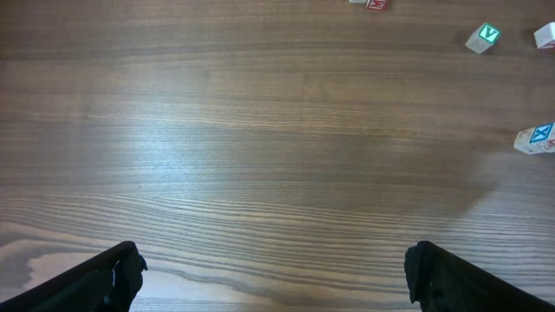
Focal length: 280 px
The photo places point (508, 137) at a depth of 46 cm.
When point (69, 277) and point (148, 61) are compared by camera distance, the farther is point (148, 61).
A straight line from point (97, 238) to point (148, 34) would be 36 cm long.
Point (382, 80) sits 48 cm from the camera.
Looking through the camera, point (148, 34) is about 50 cm away.
Point (64, 35) lies at roughly 51 cm from the camera.
